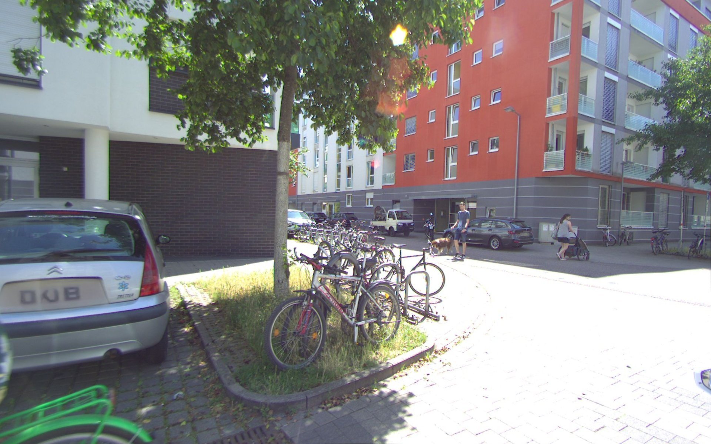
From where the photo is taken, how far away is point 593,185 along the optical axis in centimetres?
2019

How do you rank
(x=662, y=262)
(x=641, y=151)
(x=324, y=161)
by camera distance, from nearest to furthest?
(x=662, y=262)
(x=641, y=151)
(x=324, y=161)

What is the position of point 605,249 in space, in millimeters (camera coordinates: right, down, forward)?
(11102, 1081, 16361)

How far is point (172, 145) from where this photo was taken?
10.0 meters

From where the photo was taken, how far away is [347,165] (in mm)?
38344

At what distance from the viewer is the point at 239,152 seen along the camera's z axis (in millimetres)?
10399

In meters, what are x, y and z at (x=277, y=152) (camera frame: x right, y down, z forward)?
(-1.14, -0.99, 5.16)

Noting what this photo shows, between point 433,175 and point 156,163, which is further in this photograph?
point 433,175

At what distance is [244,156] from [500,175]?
1657cm

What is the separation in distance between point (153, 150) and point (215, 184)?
1.79m

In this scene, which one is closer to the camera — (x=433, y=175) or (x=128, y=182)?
(x=128, y=182)

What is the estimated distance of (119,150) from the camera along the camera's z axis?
9736mm

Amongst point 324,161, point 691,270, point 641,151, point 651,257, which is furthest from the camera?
point 324,161

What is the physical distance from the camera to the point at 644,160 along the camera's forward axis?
2425 centimetres

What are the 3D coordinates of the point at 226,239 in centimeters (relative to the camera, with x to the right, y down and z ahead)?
(-377, 41, 1044)

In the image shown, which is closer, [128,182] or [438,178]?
[128,182]

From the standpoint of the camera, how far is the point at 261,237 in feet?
35.1

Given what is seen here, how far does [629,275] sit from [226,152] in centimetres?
1105

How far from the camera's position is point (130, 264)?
10.3ft

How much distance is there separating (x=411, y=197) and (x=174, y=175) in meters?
21.3

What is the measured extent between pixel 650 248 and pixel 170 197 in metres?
19.4

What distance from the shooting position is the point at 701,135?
15.7 metres

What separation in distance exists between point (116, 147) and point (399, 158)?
23.2m
